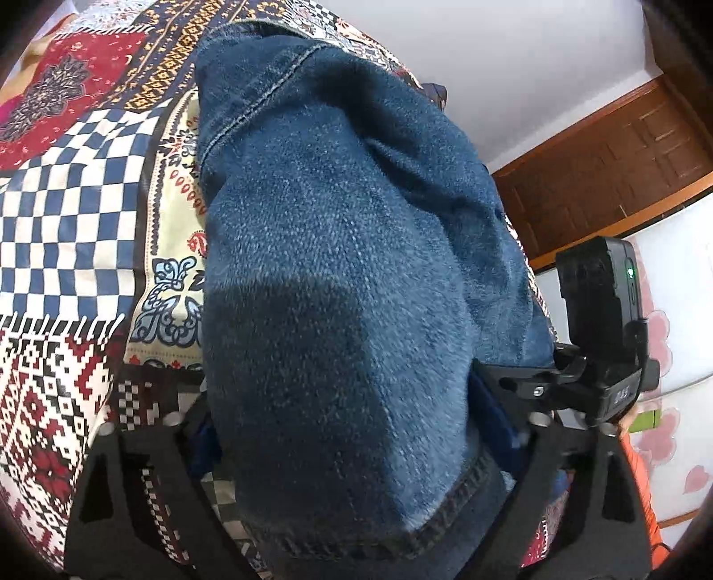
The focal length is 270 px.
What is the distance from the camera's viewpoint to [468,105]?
127.9cm

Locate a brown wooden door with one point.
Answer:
[624,156]

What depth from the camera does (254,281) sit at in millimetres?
71

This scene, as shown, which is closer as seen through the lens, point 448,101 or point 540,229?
point 448,101

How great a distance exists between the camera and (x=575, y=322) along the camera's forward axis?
5.55 inches

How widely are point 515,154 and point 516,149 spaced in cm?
3.9

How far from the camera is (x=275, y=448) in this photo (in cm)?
6.4

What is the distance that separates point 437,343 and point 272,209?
6.5cm

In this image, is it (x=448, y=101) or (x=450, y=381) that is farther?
(x=448, y=101)

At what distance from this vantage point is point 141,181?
0.080 metres

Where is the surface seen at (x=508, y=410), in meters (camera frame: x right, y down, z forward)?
(0.050, 0.040, 0.073)

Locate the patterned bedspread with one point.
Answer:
(67, 214)

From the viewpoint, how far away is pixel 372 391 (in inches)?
2.66

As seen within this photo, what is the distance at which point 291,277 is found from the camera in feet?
0.235

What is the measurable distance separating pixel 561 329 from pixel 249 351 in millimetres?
1302

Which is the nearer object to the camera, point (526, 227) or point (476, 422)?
point (476, 422)

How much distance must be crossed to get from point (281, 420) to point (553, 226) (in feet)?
6.234

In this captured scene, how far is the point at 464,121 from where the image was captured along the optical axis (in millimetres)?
1415

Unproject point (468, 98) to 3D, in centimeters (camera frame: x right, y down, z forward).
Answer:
(65.5, -110.6, 121.9)
